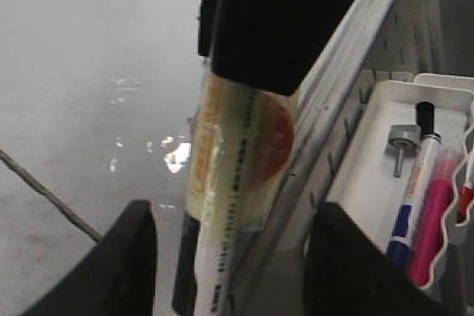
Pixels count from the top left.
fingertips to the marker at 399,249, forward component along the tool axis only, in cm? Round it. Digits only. 24
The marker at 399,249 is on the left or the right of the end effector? right
